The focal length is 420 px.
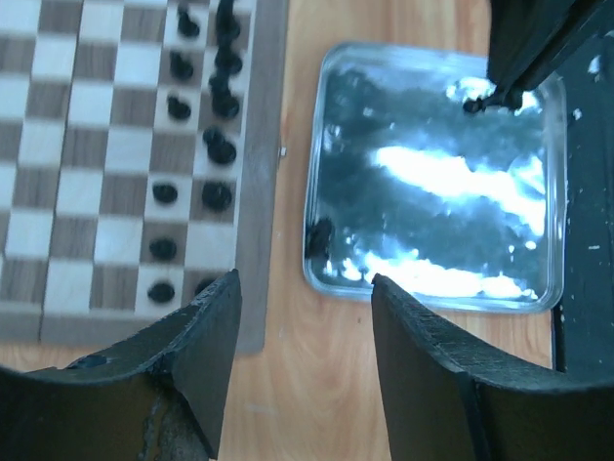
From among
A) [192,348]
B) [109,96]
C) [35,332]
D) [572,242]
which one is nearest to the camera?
[192,348]

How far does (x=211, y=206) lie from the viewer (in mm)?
280

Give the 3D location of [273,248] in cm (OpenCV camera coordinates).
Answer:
(-2.4, 1.3, 30.7)

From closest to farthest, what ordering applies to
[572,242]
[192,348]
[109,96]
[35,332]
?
[192,348] → [35,332] → [109,96] → [572,242]

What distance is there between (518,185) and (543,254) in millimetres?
54

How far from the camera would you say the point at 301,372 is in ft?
0.97

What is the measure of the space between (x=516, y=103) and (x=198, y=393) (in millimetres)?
177

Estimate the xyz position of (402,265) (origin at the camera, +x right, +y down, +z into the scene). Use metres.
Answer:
(0.069, 0.025, 0.303)

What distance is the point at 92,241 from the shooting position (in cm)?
27.8

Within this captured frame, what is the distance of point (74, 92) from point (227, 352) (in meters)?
0.25

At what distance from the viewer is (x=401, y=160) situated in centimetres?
31.2

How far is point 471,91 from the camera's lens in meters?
0.32

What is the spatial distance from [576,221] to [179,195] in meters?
0.29

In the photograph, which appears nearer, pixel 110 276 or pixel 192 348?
pixel 192 348

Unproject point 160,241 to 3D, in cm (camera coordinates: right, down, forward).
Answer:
(-9.6, 0.7, 27.7)

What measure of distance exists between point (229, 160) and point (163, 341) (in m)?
0.21

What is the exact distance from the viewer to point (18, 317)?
0.27 meters

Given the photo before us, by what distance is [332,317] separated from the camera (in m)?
0.30

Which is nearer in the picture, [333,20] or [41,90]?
[41,90]

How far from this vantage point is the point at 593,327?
30.8cm

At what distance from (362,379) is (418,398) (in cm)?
22.5

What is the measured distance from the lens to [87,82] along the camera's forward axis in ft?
0.95

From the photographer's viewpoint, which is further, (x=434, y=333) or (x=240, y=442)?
(x=240, y=442)
